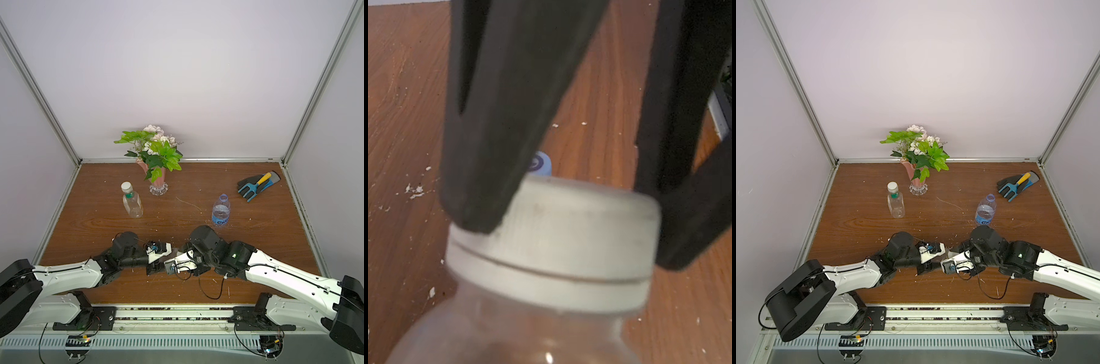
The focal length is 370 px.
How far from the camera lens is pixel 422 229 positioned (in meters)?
0.254

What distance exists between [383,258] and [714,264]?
209 millimetres

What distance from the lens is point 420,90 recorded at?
38.7 centimetres

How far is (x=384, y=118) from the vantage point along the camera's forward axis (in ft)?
1.149

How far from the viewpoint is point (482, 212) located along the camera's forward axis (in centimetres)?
5.8

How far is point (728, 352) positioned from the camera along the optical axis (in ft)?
0.675

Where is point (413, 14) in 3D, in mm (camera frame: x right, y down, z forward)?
(-203, -226, 538)

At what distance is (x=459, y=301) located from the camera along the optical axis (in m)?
0.063

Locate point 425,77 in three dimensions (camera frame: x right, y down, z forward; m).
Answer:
(-0.141, -0.107, 0.407)

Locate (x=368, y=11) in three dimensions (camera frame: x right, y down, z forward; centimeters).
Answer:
(-28.1, -24.4, 55.4)

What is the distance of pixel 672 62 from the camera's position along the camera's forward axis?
0.092m

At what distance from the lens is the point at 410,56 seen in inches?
17.42

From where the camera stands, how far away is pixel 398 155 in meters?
0.313
